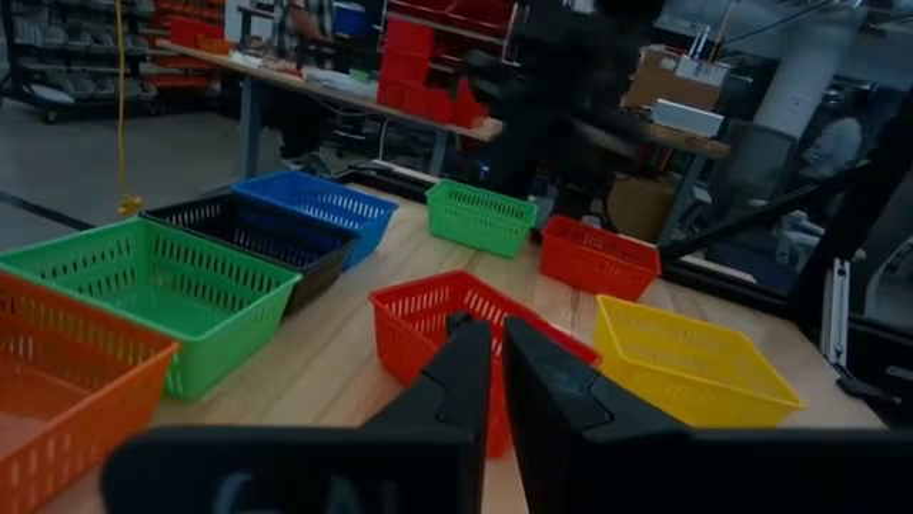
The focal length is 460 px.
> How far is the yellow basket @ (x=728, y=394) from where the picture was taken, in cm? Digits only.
36.8
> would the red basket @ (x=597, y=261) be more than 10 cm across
Yes
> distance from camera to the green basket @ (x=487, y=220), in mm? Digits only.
650
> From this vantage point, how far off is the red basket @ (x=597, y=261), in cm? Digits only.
60.8
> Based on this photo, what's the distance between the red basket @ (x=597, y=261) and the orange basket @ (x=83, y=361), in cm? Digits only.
52.9
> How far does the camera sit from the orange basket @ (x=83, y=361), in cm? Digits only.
27.6
